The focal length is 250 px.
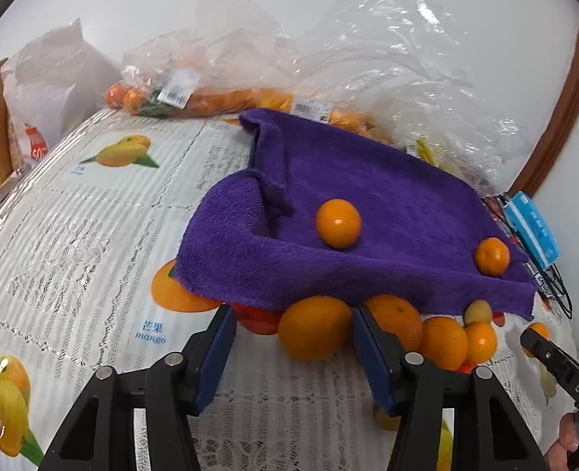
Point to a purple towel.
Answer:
(380, 191)

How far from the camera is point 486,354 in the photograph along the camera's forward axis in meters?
0.127

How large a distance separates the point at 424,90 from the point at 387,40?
0.476 ft

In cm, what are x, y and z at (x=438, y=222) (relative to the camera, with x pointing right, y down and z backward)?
(17.9, -1.7, -26.4)

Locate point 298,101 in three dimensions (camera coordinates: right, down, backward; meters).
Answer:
(0.013, -0.191, -0.322)

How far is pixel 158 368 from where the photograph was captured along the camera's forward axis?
0.212ft

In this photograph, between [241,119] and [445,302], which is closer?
[445,302]

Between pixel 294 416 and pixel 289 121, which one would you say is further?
pixel 289 121

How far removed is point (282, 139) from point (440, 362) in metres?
0.222

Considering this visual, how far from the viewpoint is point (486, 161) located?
28.6 centimetres

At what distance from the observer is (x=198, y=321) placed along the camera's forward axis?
0.120 metres

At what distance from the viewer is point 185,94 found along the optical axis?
0.800 ft

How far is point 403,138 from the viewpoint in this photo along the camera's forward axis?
1.042ft

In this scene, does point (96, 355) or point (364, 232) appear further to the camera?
point (364, 232)

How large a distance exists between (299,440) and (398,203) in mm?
248

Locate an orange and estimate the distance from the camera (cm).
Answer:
(314,328), 10.9 cm

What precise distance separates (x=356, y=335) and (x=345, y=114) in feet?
1.036

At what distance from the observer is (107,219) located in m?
0.145

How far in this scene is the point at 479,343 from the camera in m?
0.131
